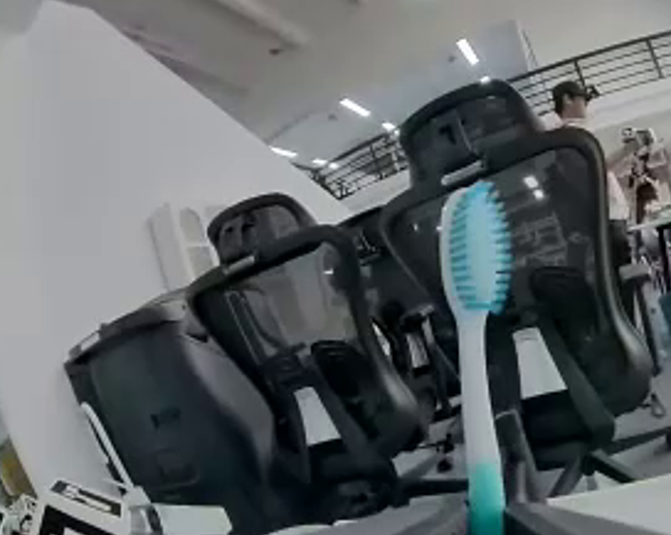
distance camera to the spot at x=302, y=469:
99 centimeters
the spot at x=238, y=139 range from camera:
384 centimeters
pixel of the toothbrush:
x=482, y=445
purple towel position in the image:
Can't see any purple towel
